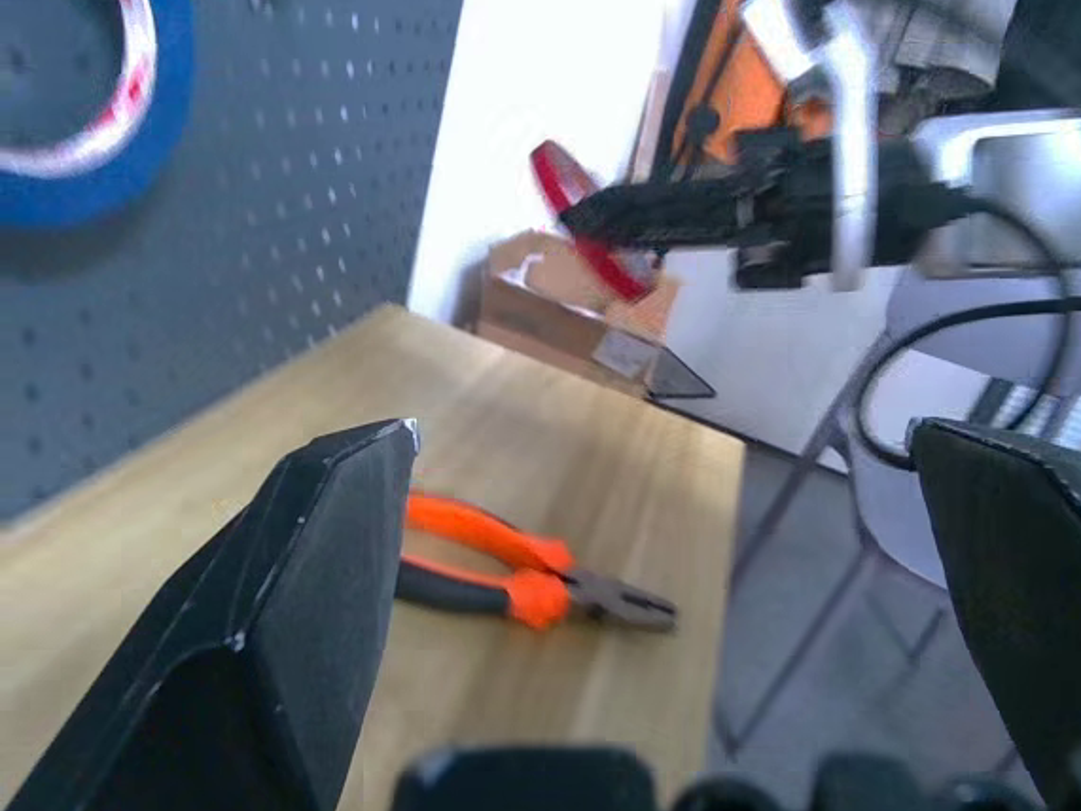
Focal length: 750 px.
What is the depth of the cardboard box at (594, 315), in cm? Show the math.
True span ≈ 26.9 cm
Opposite edges: (485, 275), (662, 340)
Apparent span = √((662 − 485)² + (340 − 275)²) = 189 px
Distance from the camera = focal length × true span ÷ apparent span = 750 × 26.9 ÷ 189 = 106.7 cm
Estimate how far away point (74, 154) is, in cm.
25.0
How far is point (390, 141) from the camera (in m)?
0.48
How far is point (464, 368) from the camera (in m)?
0.52
